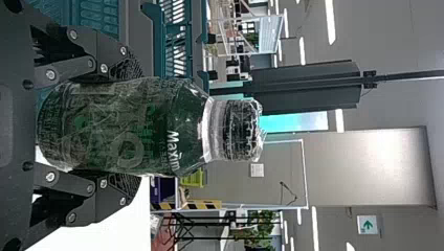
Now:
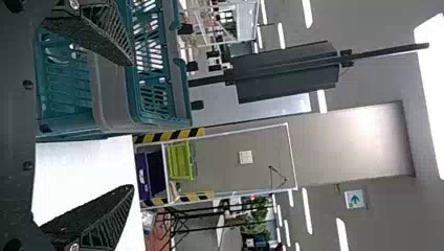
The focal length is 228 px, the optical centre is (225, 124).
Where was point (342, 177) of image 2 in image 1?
[356, 201]
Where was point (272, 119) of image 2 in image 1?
[287, 134]
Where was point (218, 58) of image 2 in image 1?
[237, 67]
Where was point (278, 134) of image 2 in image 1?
[292, 150]
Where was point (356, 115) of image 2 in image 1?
[375, 138]
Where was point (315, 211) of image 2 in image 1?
[324, 233]
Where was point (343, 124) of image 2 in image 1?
[361, 146]
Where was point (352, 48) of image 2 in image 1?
[376, 70]
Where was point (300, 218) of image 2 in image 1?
[307, 237]
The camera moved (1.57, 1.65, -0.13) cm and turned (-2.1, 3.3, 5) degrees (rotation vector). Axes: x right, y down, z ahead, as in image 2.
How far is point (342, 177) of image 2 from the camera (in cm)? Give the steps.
In image 1: (356, 201)
Lens distortion: small
Without the rotation = (356, 201) rotated by (2.1, -3.3, -5) degrees = (343, 179)
Parallax in y = 179 - 177 = 2 px, too small to triangulate
Estimated depth ≈ 211.1 cm
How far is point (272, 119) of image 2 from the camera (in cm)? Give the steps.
In image 1: (287, 134)
Lens distortion: small
Without the rotation = (287, 134) rotated by (2.1, -3.3, -5) degrees = (273, 121)
Parallax in y = 121 - 119 = 2 px, too small to triangulate
Estimated depth ≈ 222.0 cm
